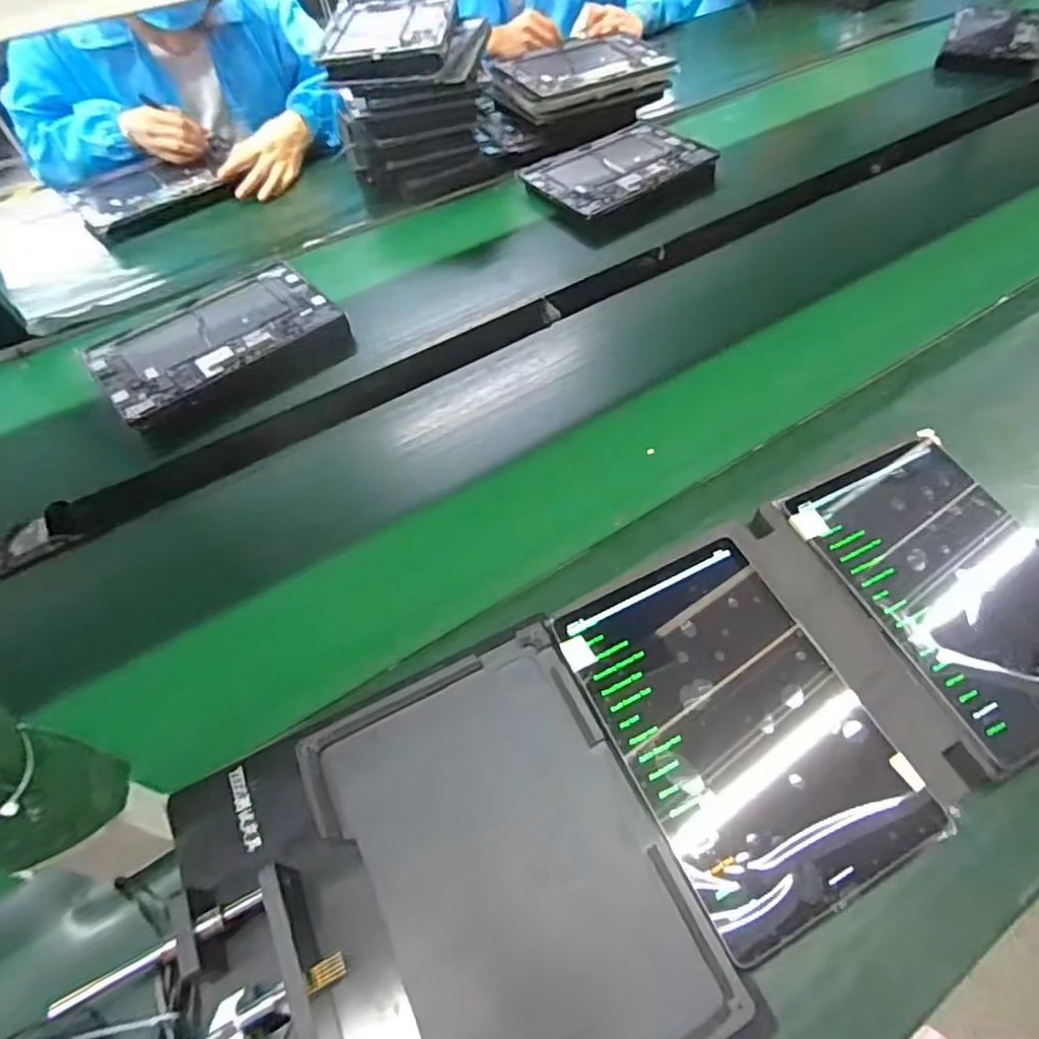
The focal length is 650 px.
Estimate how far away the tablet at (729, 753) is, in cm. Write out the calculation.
Edges: (658, 569), (845, 902)
Physical size: about 27.0 cm
Apparent size = sqrt((845 - 658)^2 + (902 - 569)^2) = 382 px
Distance from the camera = focal length * physical size / apparent size = 650 * 27.0 / 382 = 45.9 cm
